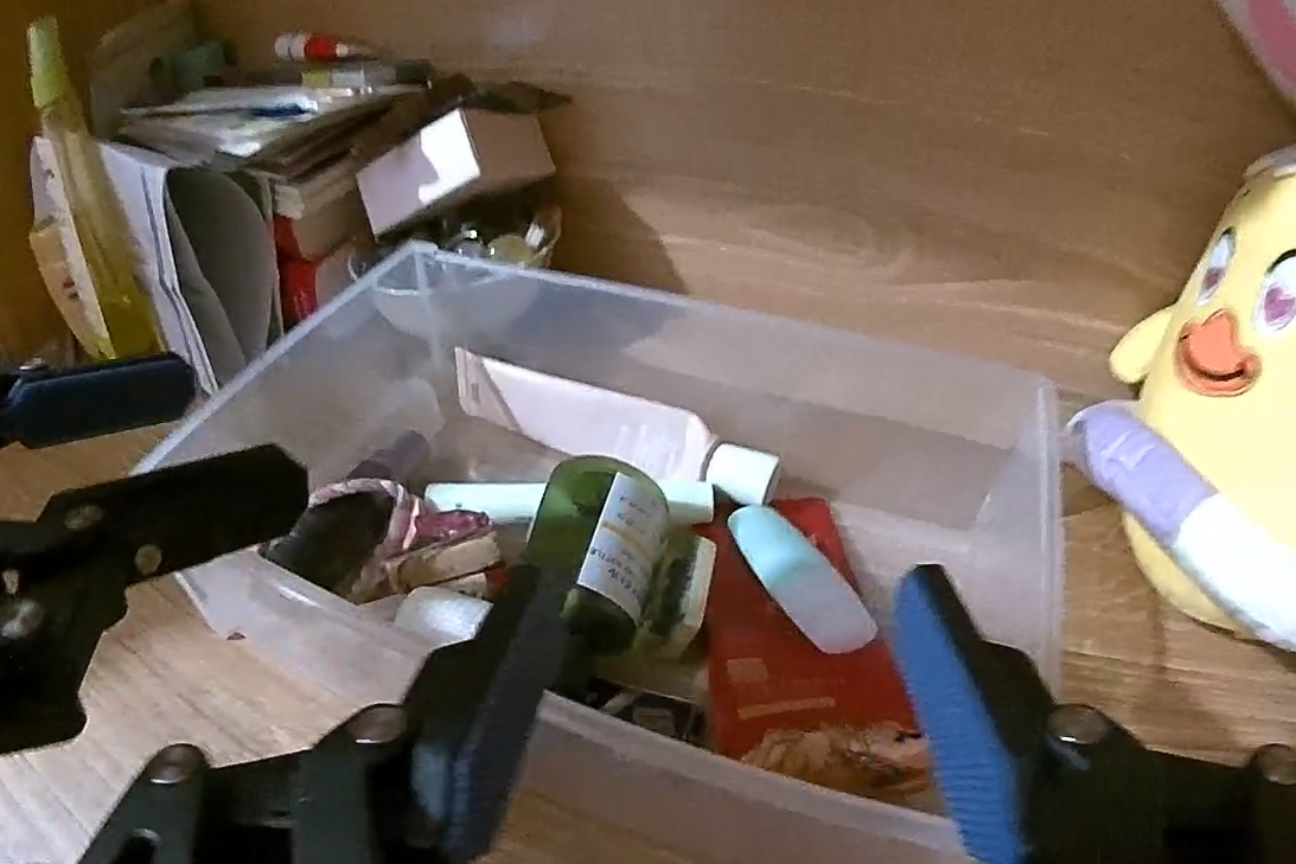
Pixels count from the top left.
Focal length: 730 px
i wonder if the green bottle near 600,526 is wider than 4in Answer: no
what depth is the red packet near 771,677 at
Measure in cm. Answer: 19.5
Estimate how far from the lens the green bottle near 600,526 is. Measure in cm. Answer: 20.9
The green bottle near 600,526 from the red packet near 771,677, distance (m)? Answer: 0.065
